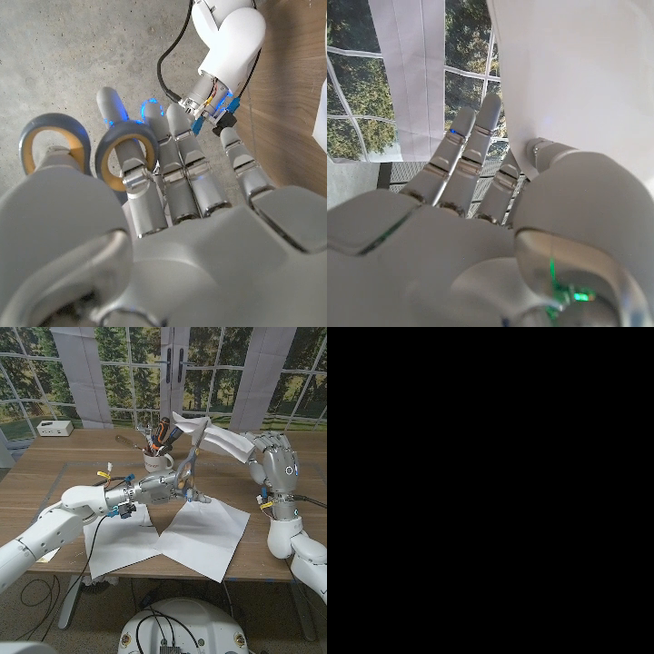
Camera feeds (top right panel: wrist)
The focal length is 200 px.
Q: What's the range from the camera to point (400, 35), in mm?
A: 527 mm.
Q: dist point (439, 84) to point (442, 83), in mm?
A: 11 mm.
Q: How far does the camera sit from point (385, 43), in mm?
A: 538 mm.
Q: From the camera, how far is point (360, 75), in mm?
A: 595 mm.
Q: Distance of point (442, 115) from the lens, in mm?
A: 679 mm.
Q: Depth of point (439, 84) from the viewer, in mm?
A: 613 mm.
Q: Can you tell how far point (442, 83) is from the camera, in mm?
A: 610 mm.
